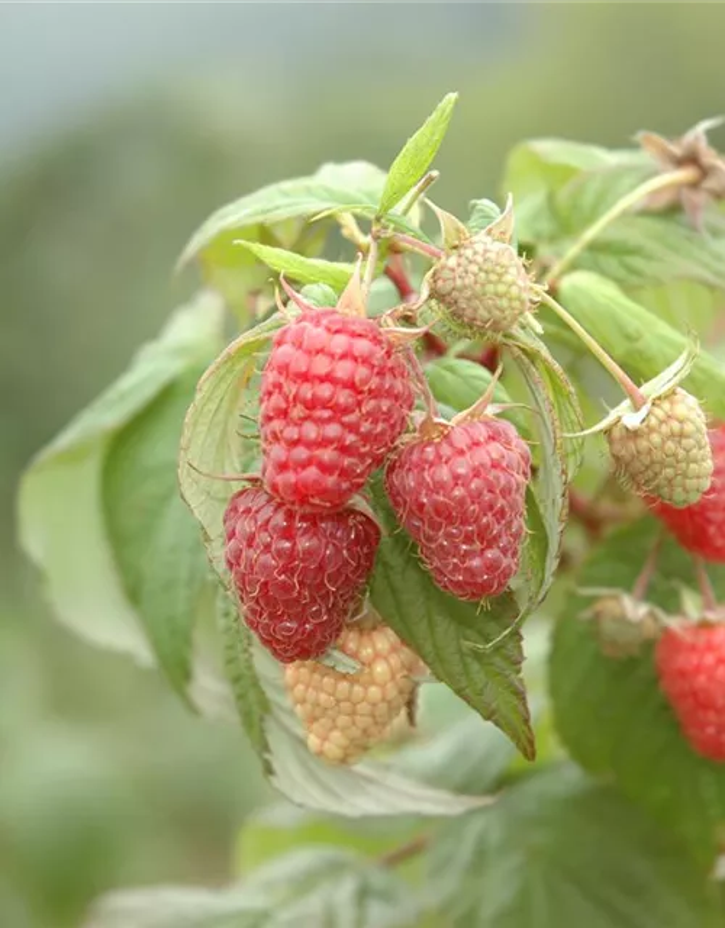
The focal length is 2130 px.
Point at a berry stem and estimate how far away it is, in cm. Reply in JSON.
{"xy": [621, 209], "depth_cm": 30.4}
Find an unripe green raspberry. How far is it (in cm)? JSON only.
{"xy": [354, 695], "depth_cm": 26.7}
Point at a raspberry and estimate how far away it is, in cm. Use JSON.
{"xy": [329, 408], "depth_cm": 23.4}
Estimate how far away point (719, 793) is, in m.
0.33
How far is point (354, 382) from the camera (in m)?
0.23
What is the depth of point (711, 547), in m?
0.29
